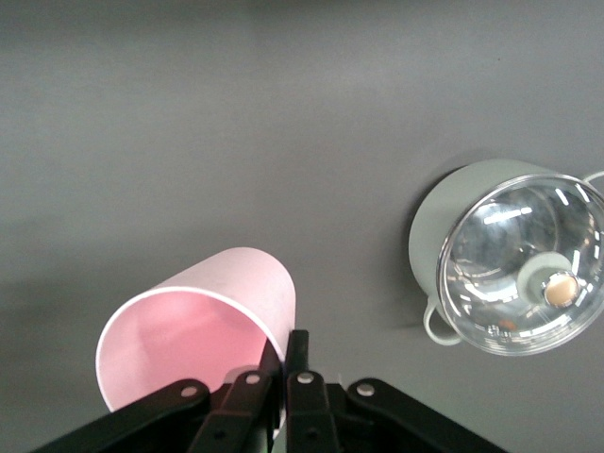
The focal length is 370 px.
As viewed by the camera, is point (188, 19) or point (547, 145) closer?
point (188, 19)

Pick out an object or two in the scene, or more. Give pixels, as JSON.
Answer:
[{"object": "pink cup", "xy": [227, 302]}]

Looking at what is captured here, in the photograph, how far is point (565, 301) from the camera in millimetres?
406

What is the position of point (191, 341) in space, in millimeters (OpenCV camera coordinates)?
(-61, 61, 197)

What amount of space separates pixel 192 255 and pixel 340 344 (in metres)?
0.293

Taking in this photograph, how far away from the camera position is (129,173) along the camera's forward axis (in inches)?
20.89

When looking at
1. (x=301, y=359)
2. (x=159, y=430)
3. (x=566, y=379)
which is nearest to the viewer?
(x=159, y=430)

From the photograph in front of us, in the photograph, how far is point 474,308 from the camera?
508mm

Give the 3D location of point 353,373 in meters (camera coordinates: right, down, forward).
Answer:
(0.088, 0.260, 0.652)

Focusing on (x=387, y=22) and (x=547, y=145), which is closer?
(x=387, y=22)

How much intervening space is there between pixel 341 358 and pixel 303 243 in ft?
0.741

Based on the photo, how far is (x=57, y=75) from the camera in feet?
1.602

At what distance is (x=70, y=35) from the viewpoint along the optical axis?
1.560ft

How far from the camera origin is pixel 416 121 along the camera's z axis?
0.530 metres

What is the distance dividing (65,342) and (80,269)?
13.8 cm

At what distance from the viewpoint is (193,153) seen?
20.75 inches

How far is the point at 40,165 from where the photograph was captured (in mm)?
521

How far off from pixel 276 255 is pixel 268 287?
412mm
